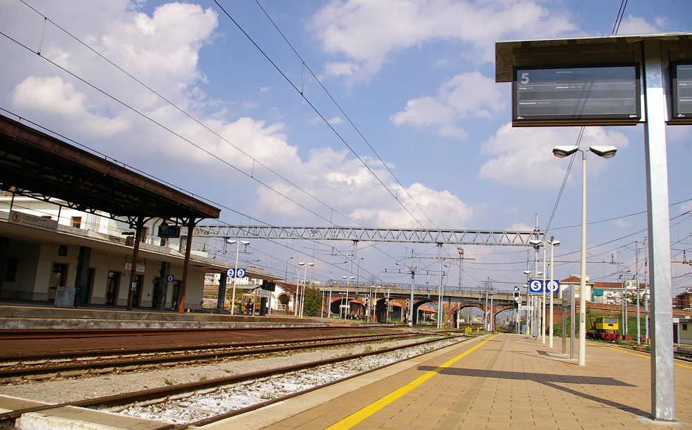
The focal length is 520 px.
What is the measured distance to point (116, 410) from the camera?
6.51 m

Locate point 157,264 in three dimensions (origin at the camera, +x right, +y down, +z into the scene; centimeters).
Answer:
(-1542, 405, 4241)

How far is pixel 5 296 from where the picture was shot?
105ft

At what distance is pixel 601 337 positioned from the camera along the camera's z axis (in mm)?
63812

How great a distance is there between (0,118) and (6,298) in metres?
19.2

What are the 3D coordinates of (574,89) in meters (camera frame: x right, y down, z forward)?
(4.12, -2.26, 9.35)

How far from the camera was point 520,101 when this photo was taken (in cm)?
957

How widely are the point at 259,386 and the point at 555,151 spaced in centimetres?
1005

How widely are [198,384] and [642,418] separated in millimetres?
6542

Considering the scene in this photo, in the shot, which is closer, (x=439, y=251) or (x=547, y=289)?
(x=547, y=289)

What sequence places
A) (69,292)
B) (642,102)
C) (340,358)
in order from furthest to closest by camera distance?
1. (69,292)
2. (340,358)
3. (642,102)

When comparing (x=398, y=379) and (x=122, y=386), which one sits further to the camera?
(x=398, y=379)

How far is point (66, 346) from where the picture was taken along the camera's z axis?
1284 cm

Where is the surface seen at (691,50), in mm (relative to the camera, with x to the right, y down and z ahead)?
(5607, -2677, 8414)

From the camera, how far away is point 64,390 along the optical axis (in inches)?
294

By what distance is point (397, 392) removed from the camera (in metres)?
8.69

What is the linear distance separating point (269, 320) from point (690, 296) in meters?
67.5

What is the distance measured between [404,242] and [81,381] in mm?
39375

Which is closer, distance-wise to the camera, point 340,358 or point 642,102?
point 642,102

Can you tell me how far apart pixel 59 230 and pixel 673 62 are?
28.2 m

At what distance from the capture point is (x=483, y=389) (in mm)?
9500

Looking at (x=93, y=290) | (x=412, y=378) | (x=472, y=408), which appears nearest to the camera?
(x=472, y=408)

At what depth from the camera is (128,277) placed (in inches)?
1570
